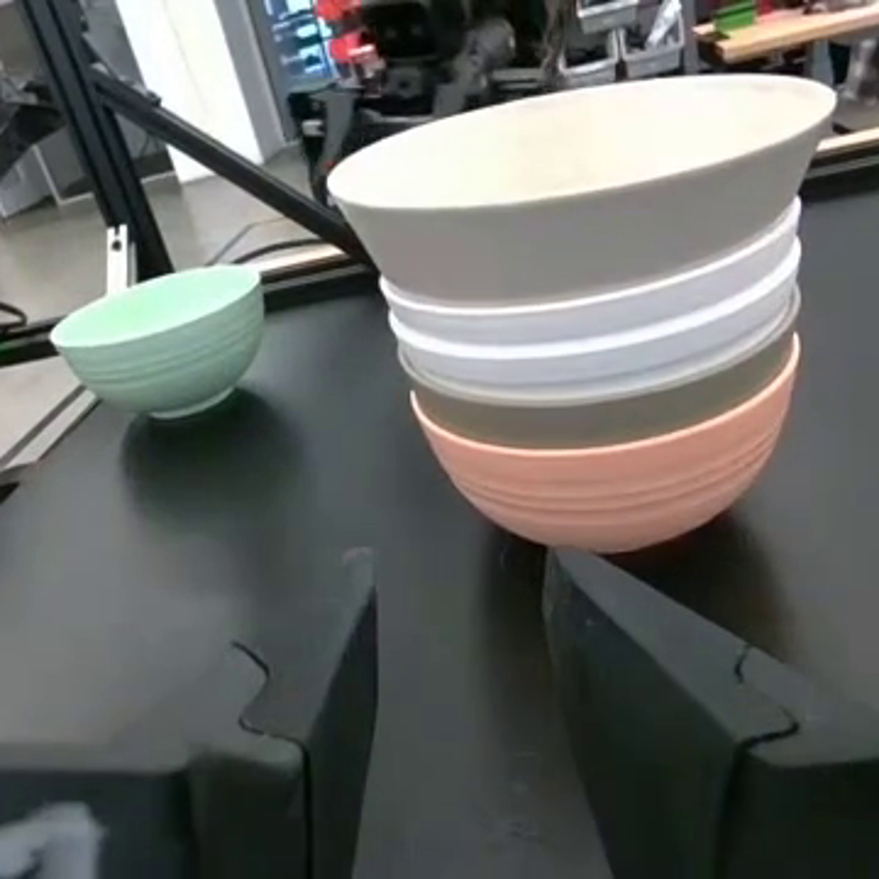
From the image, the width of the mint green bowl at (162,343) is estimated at 12.7 centimetres.
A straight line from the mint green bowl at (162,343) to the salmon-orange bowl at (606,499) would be 32.3 centimetres long.
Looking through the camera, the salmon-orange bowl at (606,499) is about 26.7 centimetres away.
